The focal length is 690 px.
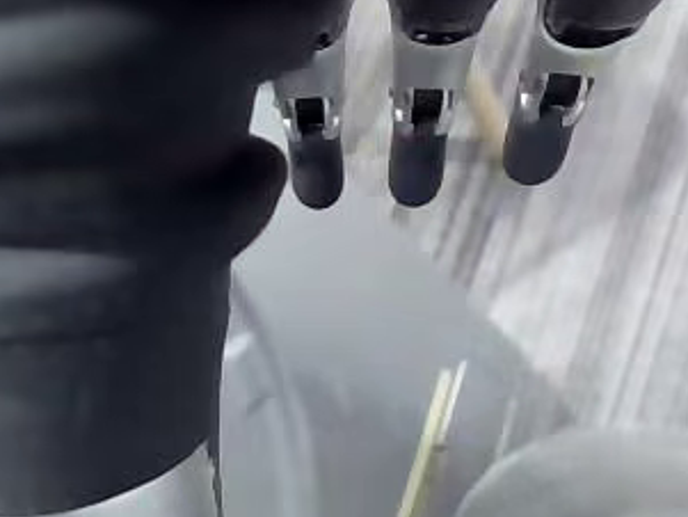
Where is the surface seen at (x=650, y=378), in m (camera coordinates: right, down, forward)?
(0.225, 0.088, 0.503)

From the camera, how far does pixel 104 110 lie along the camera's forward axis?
4.9 cm

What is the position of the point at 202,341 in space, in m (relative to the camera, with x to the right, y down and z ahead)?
(-0.013, 0.008, 0.062)

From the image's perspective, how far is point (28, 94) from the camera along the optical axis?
47 mm

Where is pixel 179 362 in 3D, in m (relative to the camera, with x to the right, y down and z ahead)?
(-0.015, 0.009, 0.060)

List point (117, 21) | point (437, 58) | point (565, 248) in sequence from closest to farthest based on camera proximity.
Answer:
point (117, 21)
point (437, 58)
point (565, 248)

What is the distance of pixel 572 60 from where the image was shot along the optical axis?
141 mm

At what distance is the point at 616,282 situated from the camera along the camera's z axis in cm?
55.2

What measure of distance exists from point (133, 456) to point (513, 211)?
0.604 m

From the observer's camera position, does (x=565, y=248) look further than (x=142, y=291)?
Yes

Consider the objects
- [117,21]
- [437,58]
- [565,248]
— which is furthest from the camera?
[565,248]

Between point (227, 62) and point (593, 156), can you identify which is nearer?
point (227, 62)

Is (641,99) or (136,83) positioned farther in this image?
(641,99)

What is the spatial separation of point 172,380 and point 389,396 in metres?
0.316

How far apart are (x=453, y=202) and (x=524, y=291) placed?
12.7cm

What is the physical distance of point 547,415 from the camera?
20.70 inches

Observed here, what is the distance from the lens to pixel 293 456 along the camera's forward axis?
0.302 meters

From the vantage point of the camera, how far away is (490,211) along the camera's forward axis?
649mm

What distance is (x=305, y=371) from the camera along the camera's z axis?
307 millimetres

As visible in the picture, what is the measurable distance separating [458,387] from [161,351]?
399mm

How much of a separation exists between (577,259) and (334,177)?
1.504 feet

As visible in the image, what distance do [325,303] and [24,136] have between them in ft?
0.895

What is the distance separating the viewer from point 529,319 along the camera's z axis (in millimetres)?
575
